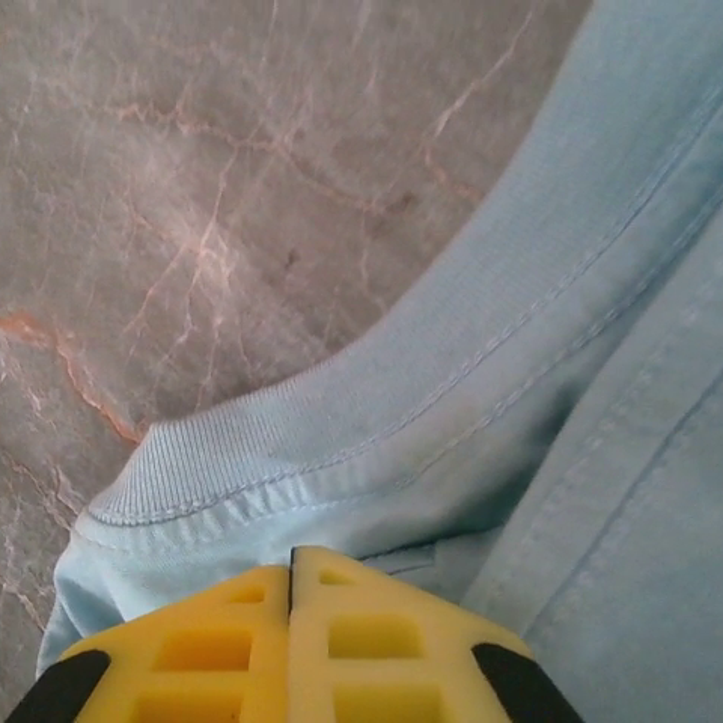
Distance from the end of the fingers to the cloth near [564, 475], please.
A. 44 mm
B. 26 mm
A.
